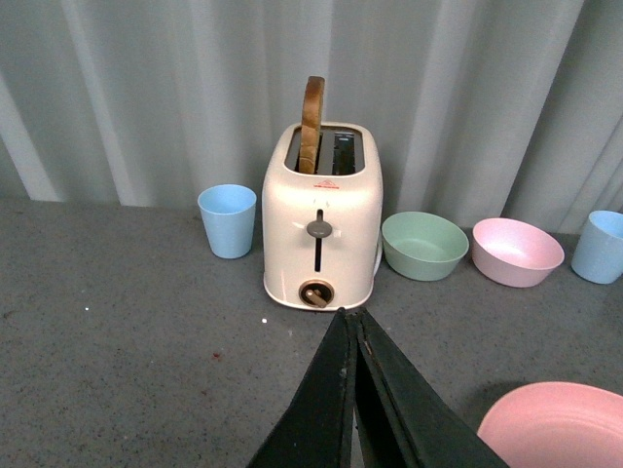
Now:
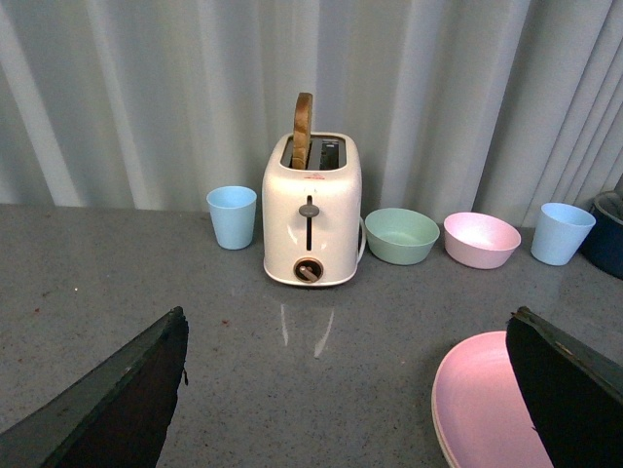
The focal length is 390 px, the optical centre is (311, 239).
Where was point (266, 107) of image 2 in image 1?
[268, 92]
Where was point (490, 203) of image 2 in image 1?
[523, 204]
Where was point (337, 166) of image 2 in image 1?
[353, 168]
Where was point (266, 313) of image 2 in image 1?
[265, 343]
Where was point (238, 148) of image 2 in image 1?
[236, 139]
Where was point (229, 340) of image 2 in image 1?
[220, 381]
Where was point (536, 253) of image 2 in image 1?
[578, 267]
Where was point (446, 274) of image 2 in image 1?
[474, 293]
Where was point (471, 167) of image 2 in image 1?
[506, 166]
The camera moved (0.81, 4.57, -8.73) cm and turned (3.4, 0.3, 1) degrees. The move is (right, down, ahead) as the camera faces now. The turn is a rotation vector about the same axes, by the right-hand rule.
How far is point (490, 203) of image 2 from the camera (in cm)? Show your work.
In image 1: (523, 204)
Lens distortion: small
Without the rotation = (523, 204) rotated by (-3.4, -0.3, -1) degrees = (519, 224)
Shift in x = 519 - 490 = 29 px
Pixels from centre = 519 - 311 = 208 px
Depth = (focal length · move right - pixels from centre · move ahead) / shift = (390 · 0.81 - 208 · (-8.73)) / 29 = (315.9 - (-1815.84)) / 29 = 2131.74 / 29 = 73.5 cm
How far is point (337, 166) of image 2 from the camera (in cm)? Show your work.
In image 1: (353, 168)
Lens distortion: small
Without the rotation = (353, 168) rotated by (-3.4, -0.3, -1) degrees = (350, 191)
Shift in y = 191 - 166 = 25 px
Pixels from centre = 191 - 239 = -48 px
Depth = (focal length · move down - pixels from centre · move ahead) / shift = (390 · 4.57 - (-48) · (-8.73)) / 25 = (1782.3 - 419.04) / 25 = 1363.26 / 25 = 54.5 cm
